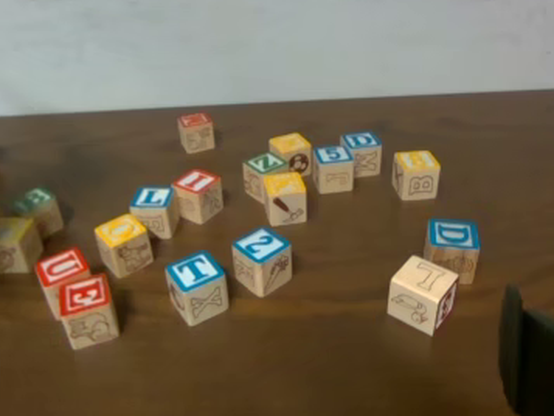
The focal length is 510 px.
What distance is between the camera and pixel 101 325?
308 millimetres

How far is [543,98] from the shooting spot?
596 mm

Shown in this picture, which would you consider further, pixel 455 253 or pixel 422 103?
pixel 422 103

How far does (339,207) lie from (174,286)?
168 mm

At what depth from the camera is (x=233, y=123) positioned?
571 mm

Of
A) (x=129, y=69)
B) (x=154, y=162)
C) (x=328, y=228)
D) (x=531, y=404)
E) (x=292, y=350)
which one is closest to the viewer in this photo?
(x=531, y=404)

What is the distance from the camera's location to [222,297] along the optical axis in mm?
325

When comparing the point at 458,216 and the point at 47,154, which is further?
the point at 47,154

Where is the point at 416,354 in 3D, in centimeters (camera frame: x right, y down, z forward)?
(8.0, 8.5, 30.3)

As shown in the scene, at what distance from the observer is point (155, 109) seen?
61.3cm

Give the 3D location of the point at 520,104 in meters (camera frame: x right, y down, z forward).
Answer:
(0.276, -0.118, 0.583)

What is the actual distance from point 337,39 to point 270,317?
36.9 centimetres

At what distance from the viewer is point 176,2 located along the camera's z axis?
54.6 cm

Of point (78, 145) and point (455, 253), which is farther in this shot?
point (78, 145)

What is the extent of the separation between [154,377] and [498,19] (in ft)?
1.721

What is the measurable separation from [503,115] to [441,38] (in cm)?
11.2

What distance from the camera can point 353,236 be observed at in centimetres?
39.6

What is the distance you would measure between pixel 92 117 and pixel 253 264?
0.376 m

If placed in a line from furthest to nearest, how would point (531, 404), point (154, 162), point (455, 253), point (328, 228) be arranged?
point (154, 162) > point (328, 228) > point (455, 253) > point (531, 404)

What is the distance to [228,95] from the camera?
0.612 meters

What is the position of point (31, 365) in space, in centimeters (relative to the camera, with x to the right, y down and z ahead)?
(-15.0, 9.6, 30.2)

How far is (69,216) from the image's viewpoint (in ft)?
1.414

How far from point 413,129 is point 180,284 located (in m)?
0.335
